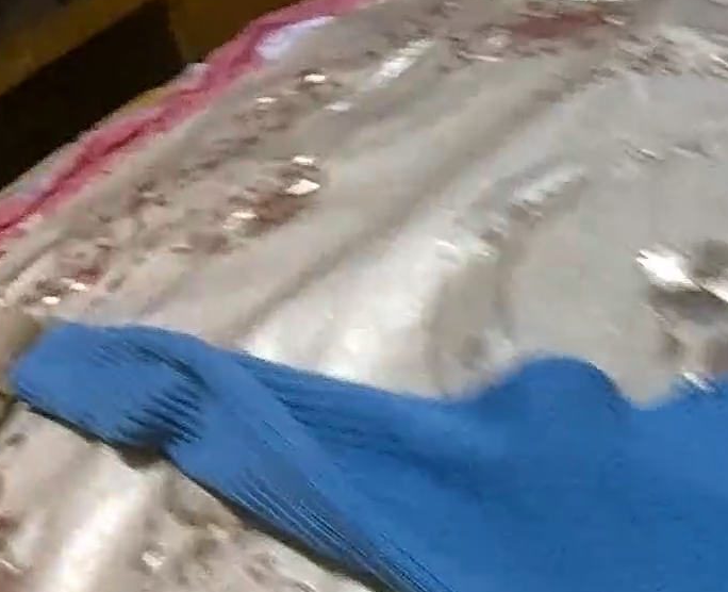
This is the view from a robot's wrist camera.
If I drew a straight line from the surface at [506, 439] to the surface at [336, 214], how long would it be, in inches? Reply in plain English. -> Between the surface at [506, 439] and the surface at [336, 214], the distance is 9.0 inches.
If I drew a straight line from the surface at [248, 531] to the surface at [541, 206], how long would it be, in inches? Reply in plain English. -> Between the surface at [248, 531] and the surface at [541, 206], the distance is 7.8 inches.
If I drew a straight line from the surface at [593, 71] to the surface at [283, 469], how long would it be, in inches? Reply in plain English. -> Between the surface at [593, 71] and the surface at [283, 469], the distance is 13.0 inches.
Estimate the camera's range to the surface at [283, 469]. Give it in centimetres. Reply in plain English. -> The surface at [283, 469] sits 23.6 centimetres from the camera.
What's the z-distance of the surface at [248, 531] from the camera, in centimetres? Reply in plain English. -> The surface at [248, 531] appears at a camera distance of 25.3 centimetres.
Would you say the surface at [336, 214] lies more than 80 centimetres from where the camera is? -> no
